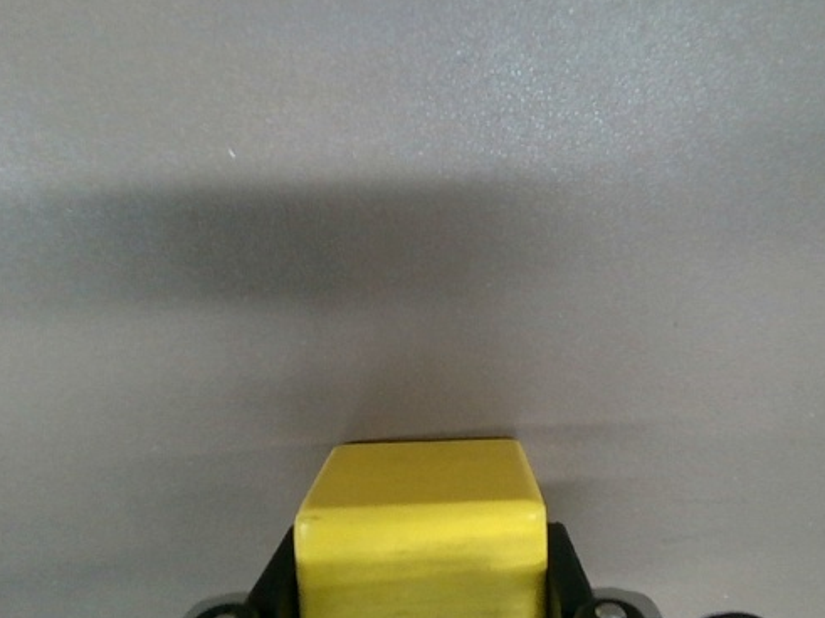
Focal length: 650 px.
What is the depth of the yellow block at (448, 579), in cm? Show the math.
True span ≈ 4.8 cm
Endpoints: (299, 579), (543, 579)
Apparent span = 543 − 299 = 244 px
Depth = focal length × true span / apparent span = 650 × 4.8 / 244 = 12.8 cm
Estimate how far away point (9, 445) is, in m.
0.165
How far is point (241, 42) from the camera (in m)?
0.146
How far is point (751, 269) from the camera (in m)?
0.162
